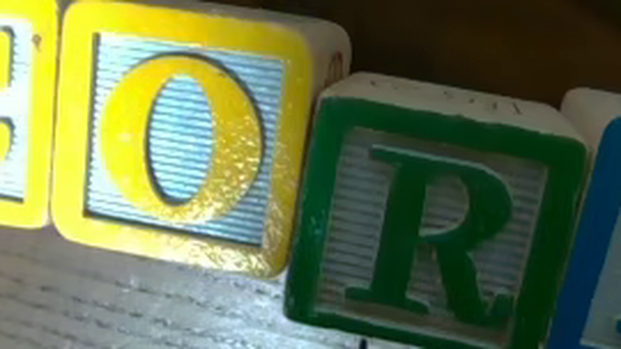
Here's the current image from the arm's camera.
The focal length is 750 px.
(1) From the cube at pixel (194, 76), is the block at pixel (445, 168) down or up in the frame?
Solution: Down
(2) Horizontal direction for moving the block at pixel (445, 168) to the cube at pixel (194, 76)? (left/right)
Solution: Left
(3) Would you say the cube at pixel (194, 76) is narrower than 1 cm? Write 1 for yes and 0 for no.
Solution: 0
